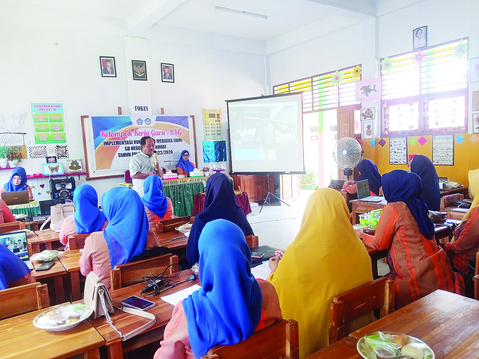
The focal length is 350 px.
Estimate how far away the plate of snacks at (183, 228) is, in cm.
330.1
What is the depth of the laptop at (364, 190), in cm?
417.2
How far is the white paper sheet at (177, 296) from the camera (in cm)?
177.5
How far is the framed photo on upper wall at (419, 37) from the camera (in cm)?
545.3
